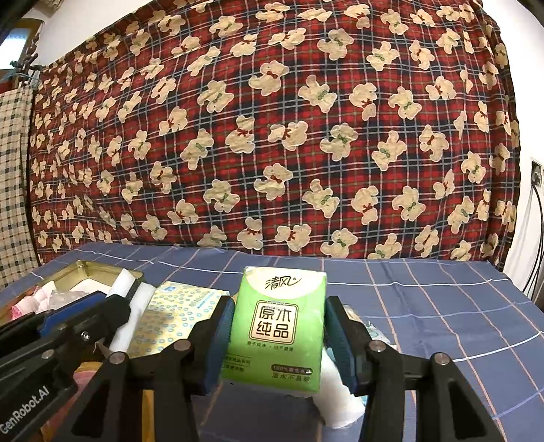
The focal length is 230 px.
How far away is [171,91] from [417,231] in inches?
23.67

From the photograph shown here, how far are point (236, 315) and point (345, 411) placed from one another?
11.0 cm

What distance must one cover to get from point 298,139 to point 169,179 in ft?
0.920

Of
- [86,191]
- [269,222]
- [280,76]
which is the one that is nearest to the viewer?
[280,76]

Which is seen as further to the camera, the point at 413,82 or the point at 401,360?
the point at 413,82

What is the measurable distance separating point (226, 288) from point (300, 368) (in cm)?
27.0

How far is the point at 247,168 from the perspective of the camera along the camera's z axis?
430 mm

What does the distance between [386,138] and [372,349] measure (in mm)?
421

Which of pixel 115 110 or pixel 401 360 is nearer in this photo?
pixel 401 360

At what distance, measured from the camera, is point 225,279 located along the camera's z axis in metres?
0.367

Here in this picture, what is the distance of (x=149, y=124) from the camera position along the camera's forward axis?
0.427 m

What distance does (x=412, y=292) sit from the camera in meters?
0.303

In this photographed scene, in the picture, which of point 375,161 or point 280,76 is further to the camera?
point 375,161

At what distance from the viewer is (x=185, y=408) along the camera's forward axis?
1.71 inches

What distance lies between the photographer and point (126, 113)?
422 millimetres

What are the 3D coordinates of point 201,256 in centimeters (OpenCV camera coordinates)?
(-14.7, 7.1, 45.6)

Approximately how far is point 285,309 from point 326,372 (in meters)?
0.092

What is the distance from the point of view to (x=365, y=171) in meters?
0.409

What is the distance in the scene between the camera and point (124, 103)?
1.393 ft

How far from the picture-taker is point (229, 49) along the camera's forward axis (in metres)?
0.372

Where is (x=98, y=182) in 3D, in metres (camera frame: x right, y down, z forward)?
(-0.475, -0.119, 0.487)

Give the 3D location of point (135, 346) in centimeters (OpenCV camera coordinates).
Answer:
(-11.2, 9.8, 14.0)

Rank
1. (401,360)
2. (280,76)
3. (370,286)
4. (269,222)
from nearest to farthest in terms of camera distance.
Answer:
(401,360) → (370,286) → (280,76) → (269,222)
